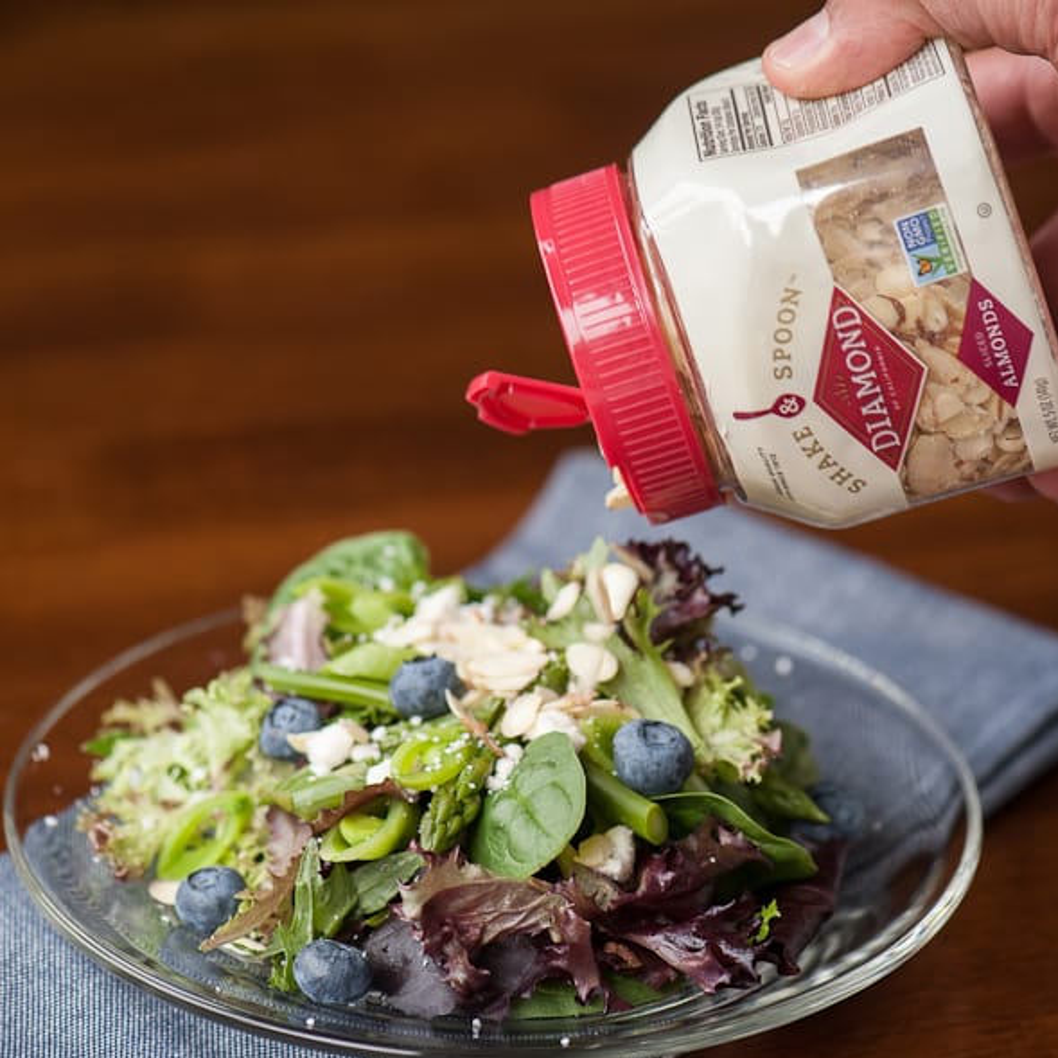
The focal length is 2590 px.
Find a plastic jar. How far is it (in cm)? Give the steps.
Pixel: (802, 306)
Endpoints: (473, 381), (1039, 295)
Size in the image = sqrt((1039 - 473)**2 + (381 - 295)**2) = 572 px
True size ~ 10.9 cm
Distance from the camera = focal length * true size / size in the image = 2590 * 10.9 / 572 = 49.4 cm
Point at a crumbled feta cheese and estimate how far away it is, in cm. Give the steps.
Pixel: (327, 744)
Endpoints: (299, 751), (365, 733)
Size in the image = sqrt((365 - 299)**2 + (751 - 733)**2) = 68 px
True size ~ 1.4 cm
Distance from the camera = focal length * true size / size in the image = 2590 * 1.4 / 68 = 53.3 cm
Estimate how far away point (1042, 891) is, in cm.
58.3
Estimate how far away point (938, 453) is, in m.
0.501
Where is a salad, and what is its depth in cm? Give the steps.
Pixel: (478, 791)
Endpoints: (96, 769), (828, 807)
Size in the image = sqrt((828 - 96)**2 + (807 - 769)**2) = 733 px
True size ~ 15.1 cm
Distance from the camera = focal length * true size / size in the image = 2590 * 15.1 / 733 = 53.4 cm
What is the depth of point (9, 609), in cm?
69.2
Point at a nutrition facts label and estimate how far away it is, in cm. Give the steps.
Pixel: (793, 115)
Endpoints: (694, 132), (942, 74)
Size in the image = sqrt((942 - 694)**2 + (132 - 74)**2) = 255 px
True size ~ 4.9 cm
Distance from the camera = focal length * true size / size in the image = 2590 * 4.9 / 255 = 49.8 cm
